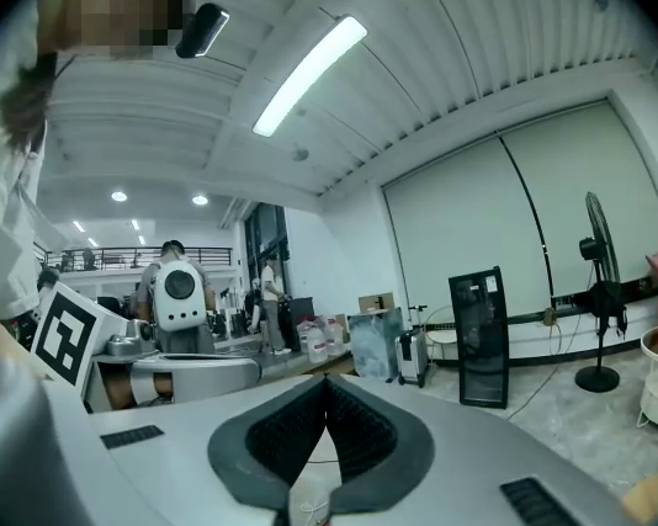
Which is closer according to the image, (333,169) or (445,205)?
(445,205)

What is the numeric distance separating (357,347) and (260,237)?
17.700 ft

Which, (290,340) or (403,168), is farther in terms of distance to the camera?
(290,340)

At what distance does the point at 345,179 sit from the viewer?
2956 mm

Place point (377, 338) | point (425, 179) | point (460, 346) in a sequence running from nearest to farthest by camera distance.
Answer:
1. point (460, 346)
2. point (377, 338)
3. point (425, 179)

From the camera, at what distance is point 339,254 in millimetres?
3167

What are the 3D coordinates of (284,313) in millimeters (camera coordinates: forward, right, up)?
(2989, -763, -848)

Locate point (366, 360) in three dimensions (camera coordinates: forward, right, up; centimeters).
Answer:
(203.1, 46.2, -117.4)

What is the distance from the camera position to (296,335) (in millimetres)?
2796

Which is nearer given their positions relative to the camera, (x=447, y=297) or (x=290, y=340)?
(x=447, y=297)

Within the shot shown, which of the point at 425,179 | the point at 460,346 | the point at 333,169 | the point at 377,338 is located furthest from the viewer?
the point at 333,169

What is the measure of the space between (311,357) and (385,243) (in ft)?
6.407

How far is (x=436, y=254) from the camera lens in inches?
87.46

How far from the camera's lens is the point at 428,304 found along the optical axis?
7.429 feet

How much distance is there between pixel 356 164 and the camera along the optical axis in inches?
106.21

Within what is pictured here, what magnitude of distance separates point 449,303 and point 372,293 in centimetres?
106.6

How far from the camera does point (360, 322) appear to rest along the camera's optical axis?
2.127m

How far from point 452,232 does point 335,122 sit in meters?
1.909

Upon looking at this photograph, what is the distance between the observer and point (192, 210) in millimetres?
6130

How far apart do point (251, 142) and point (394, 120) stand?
5.607ft

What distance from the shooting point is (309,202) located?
3.264 meters

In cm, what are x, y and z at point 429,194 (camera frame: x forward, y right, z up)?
(228.9, 135.0, 95.5)

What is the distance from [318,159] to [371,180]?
845 mm
